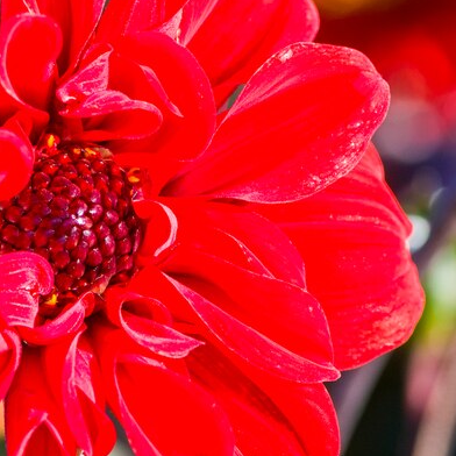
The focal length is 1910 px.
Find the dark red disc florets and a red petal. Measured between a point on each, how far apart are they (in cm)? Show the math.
Dark red disc florets: pixel (72, 218), depth ≈ 22.6 cm
Red petal: pixel (358, 261), depth ≈ 21.7 cm
Difference in the image plane ≈ 3.4 cm
Depth difference = 22.6 - 21.7 = 0.9 cm
Straight-line distance = sqrt(difference in the image plane^2 + depth difference^2) = sqrt(3.4^2 + 0.9^2) = 3.5 cm
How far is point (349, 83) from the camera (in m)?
0.212
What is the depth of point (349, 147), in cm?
20.9
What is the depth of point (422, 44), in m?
0.403
